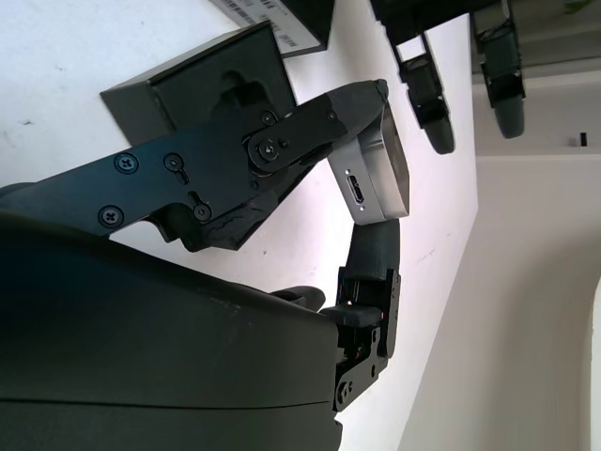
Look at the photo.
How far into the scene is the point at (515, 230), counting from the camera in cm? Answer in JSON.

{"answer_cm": 113.0}

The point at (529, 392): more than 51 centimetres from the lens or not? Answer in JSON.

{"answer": true}

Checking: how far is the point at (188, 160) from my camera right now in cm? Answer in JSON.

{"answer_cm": 7.8}

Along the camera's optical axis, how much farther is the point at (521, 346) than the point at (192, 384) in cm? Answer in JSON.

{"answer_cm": 83.5}

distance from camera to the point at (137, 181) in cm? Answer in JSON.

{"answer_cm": 7.1}

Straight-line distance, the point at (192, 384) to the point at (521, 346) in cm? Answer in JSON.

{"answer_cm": 103.1}

